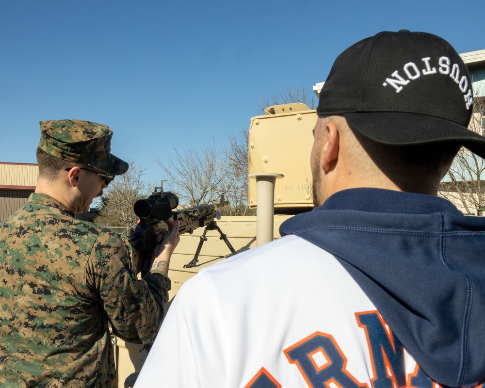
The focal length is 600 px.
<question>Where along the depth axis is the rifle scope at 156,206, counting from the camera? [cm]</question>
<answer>182.0cm</answer>
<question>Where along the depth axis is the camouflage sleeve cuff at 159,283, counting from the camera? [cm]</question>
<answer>162.4cm</answer>
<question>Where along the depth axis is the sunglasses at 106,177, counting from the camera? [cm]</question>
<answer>162.8cm</answer>
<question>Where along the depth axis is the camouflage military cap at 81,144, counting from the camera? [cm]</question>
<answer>154.8cm</answer>
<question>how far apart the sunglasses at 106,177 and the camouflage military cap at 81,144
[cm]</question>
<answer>12.4cm</answer>
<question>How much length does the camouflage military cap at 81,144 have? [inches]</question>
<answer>9.6in</answer>
